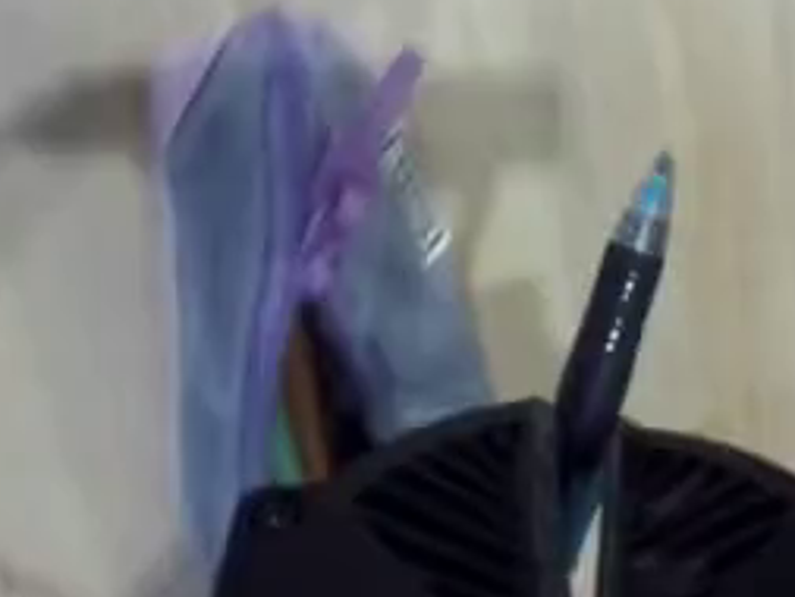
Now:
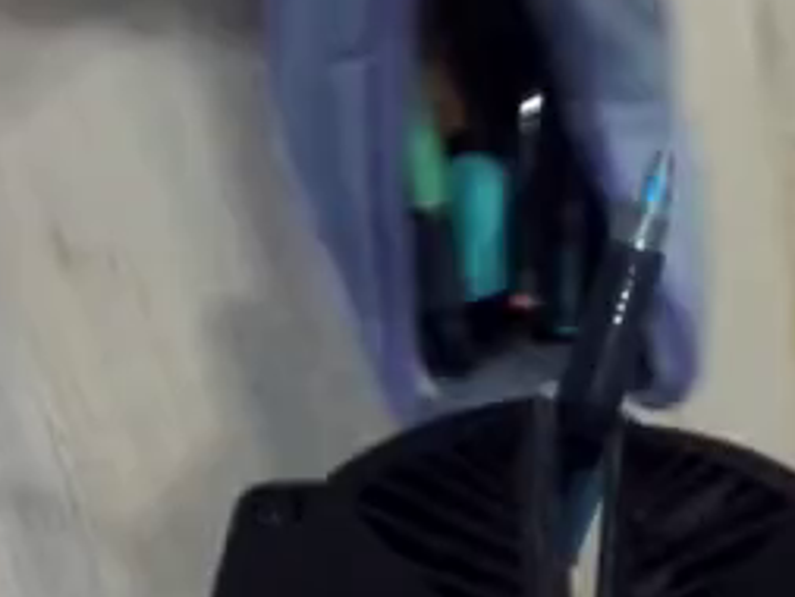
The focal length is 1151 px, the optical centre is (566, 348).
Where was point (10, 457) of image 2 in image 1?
out of view
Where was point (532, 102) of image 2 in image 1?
hidden
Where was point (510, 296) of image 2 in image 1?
out of view
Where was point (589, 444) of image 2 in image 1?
on the gripper
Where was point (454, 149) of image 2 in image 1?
hidden
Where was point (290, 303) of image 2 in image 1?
out of view
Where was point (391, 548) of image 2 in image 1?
on the gripper
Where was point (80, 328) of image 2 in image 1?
out of view
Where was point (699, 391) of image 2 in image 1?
out of view
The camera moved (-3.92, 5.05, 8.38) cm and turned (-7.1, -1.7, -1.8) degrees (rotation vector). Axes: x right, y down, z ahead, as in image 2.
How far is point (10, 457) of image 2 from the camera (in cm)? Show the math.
Match in image 1: out of view, so can't triangulate
Estimated depth ~ 32.9 cm
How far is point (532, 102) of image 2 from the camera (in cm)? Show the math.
Match in image 1: hidden, so can't triangulate
Estimated depth ~ 28.7 cm
